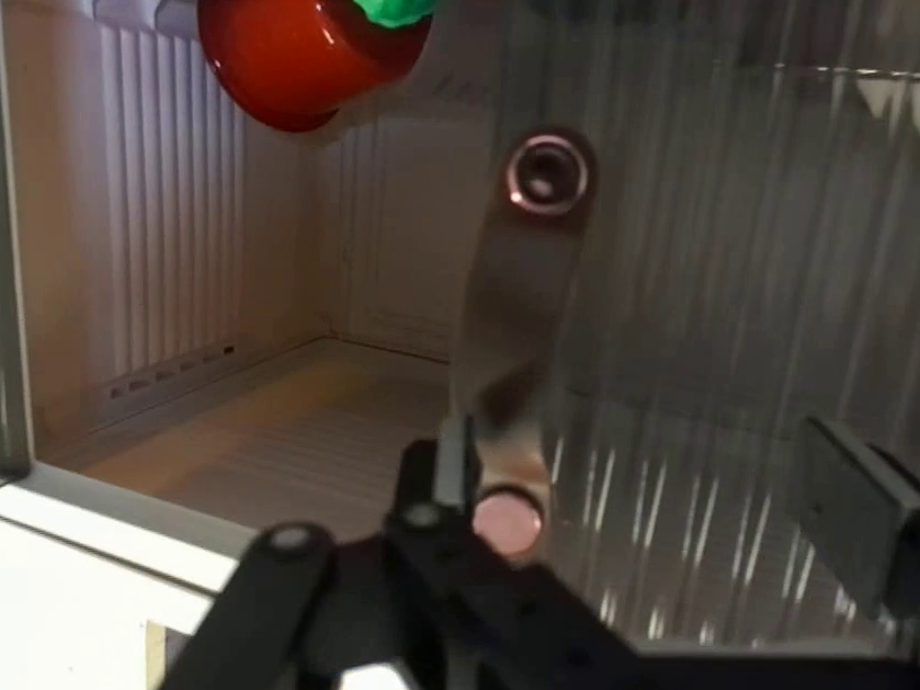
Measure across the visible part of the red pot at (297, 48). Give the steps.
Physical span ≈ 10.8 cm
Edge pixels: (204, 52), (420, 52)
Span in the image = 420 - 204 = 216 px
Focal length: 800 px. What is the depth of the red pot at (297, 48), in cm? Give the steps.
Distance from the camera = focal length * physical span / span in the image = 800 * 10.8 / 216 = 40.0 cm
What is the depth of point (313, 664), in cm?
10.2
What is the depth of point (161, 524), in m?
0.294
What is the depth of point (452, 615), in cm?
10.1
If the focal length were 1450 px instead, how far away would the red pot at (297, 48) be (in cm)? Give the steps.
Distance from the camera = focal length * physical span / span in the image = 1450 * 10.8 / 216 = 72.5 cm
